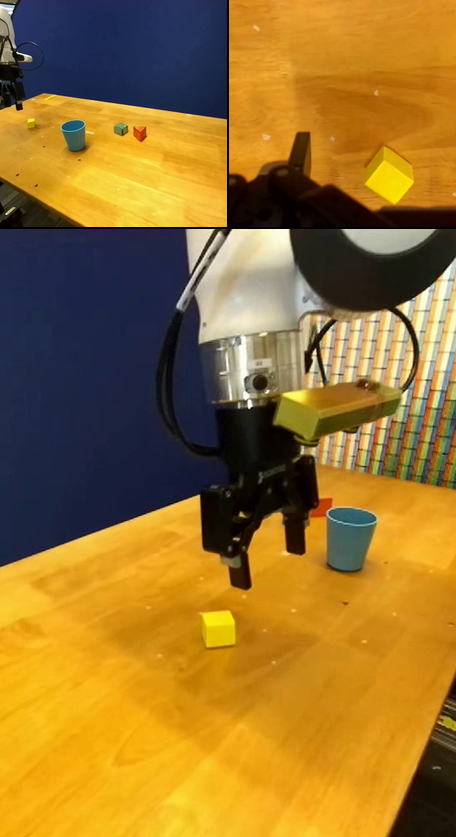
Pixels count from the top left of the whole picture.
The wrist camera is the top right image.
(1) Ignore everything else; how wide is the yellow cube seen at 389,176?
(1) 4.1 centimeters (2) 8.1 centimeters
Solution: 1
